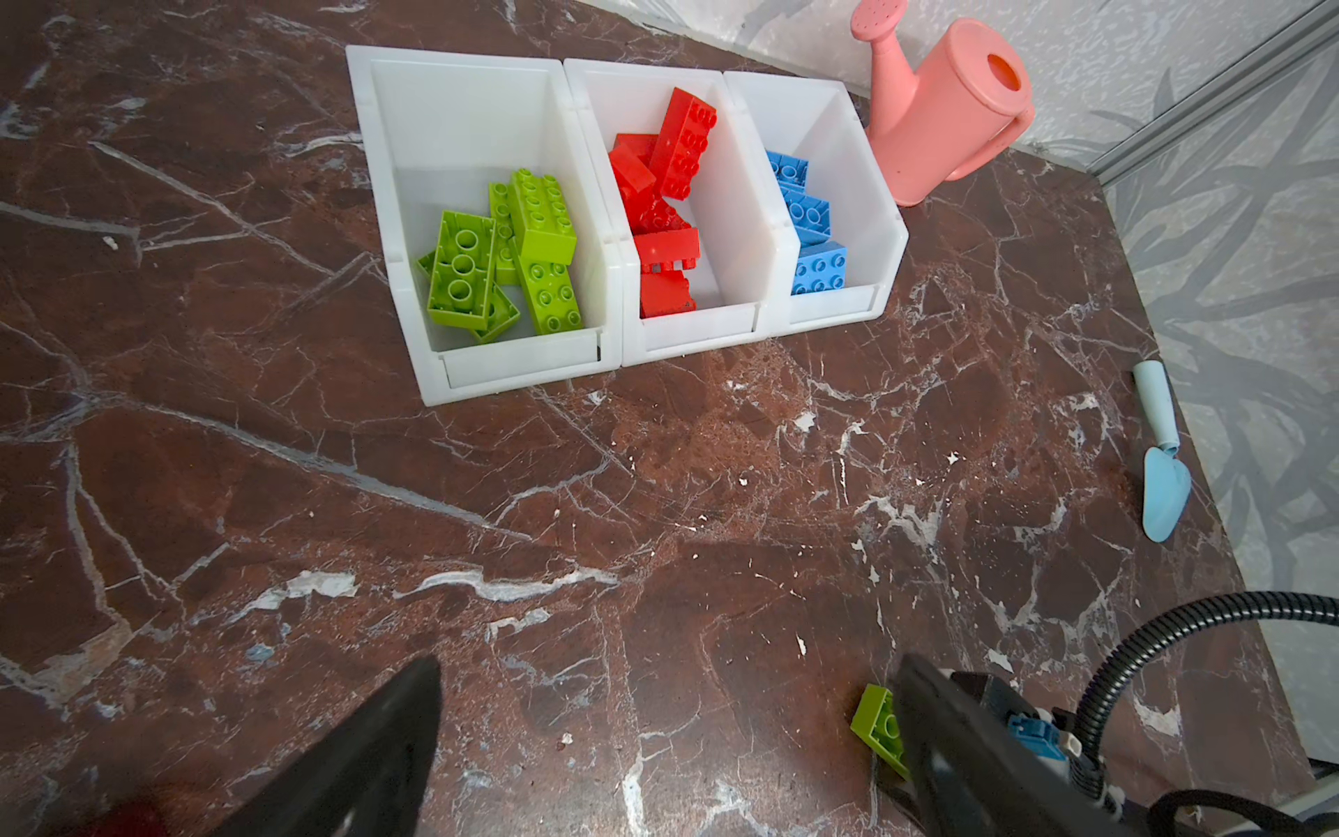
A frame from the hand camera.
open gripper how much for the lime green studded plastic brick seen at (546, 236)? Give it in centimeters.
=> It's about 3.4 cm across.
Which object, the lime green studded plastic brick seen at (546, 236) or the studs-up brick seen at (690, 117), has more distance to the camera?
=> The studs-up brick sits farther back.
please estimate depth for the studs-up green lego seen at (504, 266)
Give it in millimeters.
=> Somewhere near 311 mm.
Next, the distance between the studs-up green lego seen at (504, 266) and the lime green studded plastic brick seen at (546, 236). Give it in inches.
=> About 1.7 in.
